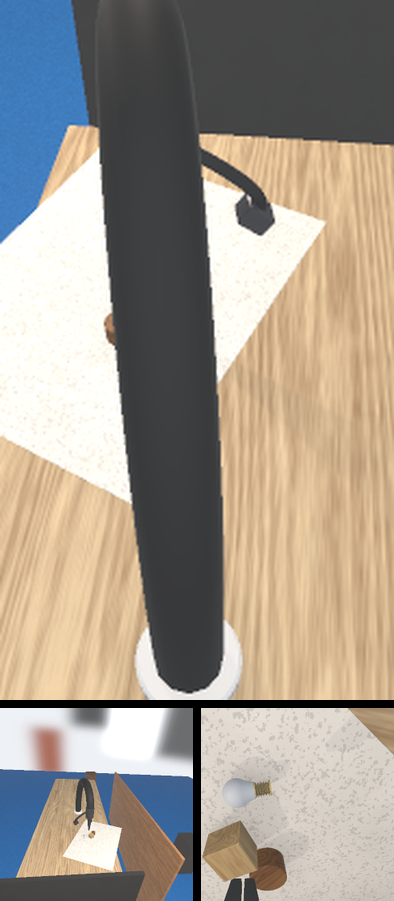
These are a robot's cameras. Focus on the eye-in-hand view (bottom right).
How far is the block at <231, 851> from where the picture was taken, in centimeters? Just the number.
14.3

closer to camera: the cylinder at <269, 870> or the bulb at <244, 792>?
bulb

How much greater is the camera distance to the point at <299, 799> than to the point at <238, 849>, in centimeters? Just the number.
2.8

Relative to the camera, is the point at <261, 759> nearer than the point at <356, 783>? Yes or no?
yes

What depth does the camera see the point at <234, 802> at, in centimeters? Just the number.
13.7

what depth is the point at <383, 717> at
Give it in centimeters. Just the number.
15.6

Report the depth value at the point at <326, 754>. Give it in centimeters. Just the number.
15.9

